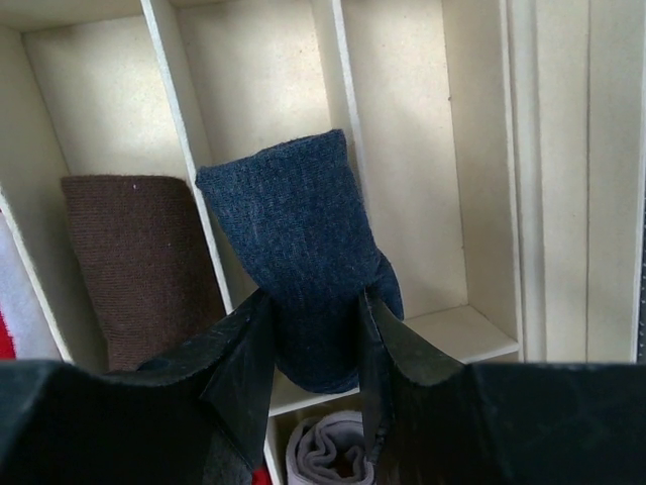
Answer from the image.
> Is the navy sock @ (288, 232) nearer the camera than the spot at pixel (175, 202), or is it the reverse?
The navy sock @ (288, 232)
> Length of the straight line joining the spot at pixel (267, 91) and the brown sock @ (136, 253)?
8.6 cm
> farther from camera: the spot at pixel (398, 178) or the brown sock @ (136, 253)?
The spot at pixel (398, 178)
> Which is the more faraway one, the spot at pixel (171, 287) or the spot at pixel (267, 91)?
The spot at pixel (267, 91)
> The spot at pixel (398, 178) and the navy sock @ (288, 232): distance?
9.2 cm
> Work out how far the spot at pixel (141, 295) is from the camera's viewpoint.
13.0 cm
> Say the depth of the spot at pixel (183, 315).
13.6 cm
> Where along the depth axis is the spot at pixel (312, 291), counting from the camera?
11.8 cm
